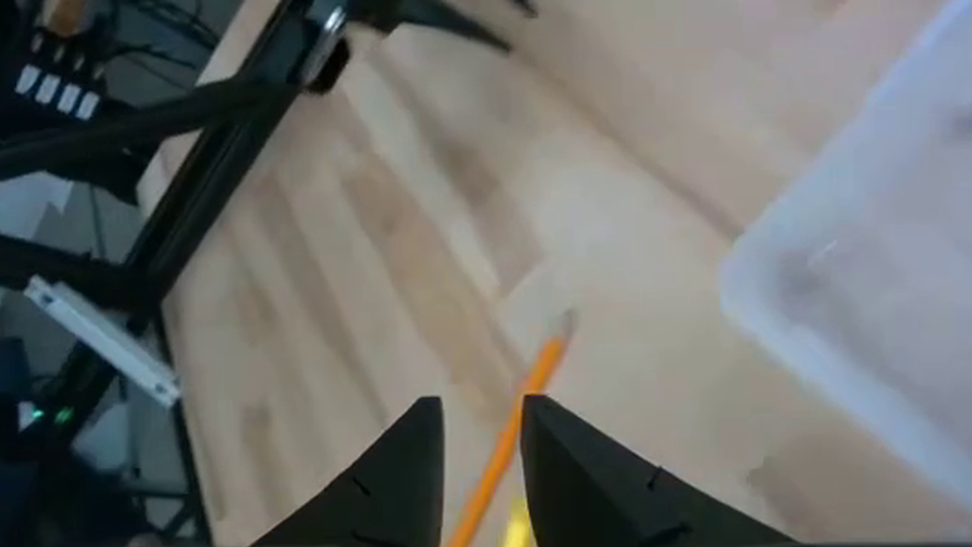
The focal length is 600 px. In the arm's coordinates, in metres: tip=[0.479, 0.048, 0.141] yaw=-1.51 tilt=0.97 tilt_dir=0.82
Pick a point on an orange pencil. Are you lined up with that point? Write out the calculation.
Orange pencil: pixel (548, 359)
Going straight down, the gripper lands at: (760, 465)
Gap right in the image ≈ -0.080 m
Gap up in the image ≈ 0.049 m
Image right, in the arm's axes = (cos(yaw), sin(yaw)) = (cos(-1.51), sin(-1.51)) = (0.061, -0.998)
Image up, in the arm's axes = (-sin(yaw), cos(yaw)) = (0.998, 0.061)
Move = gap right × image right + gap up × image up = -0.080 × (0.061, -0.998) + 0.049 × (0.998, 0.061) = (0.044, 0.083) m
New position = tip + move = (0.479, 0.048) + (0.044, 0.083) = (0.523, 0.131) m
Distance to move = √(0.044² + 0.083²) = 0.094 m
Lined up (within 0.02 m)? 0.094 ≥ 0.02, so no
